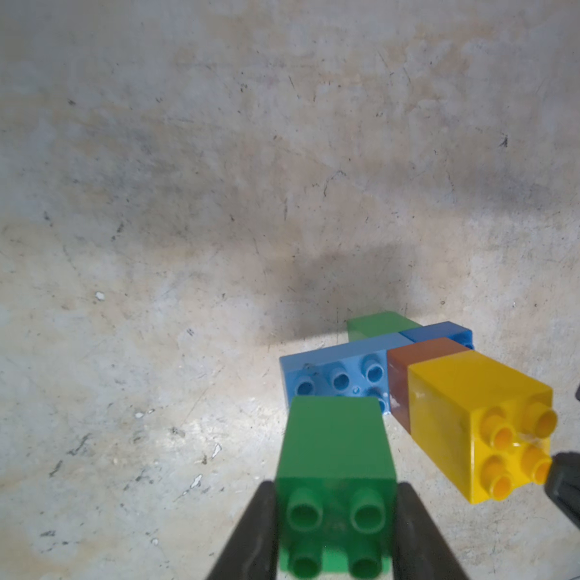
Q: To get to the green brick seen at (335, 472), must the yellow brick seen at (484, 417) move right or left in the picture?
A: left
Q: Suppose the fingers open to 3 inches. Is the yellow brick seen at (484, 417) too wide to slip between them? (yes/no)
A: no
